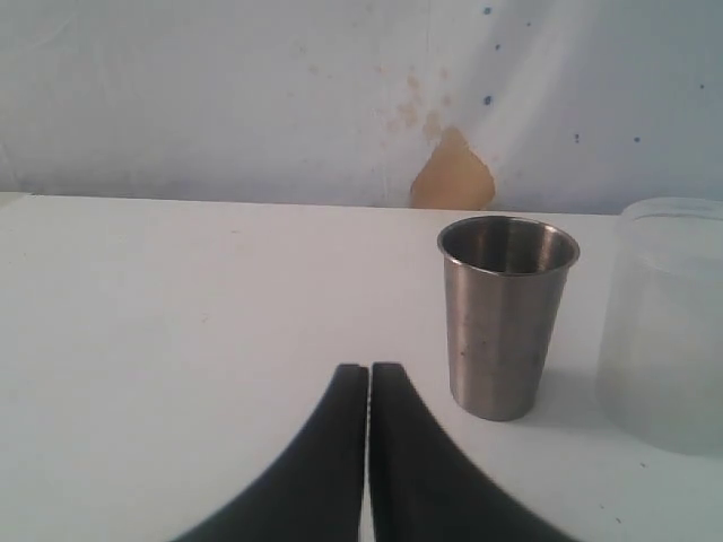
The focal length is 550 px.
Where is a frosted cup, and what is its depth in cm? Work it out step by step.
Location: (659, 384)
Edge pixels: (659, 199), (659, 447)
Size in the image = 447 - 199 = 248 px
Real size ≈ 16.4 cm
Depth = focal length × real size / size in the image = 550 × 16.4 / 248 = 36.4 cm
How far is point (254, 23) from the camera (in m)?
0.682
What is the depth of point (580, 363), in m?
0.442
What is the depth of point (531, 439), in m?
0.370
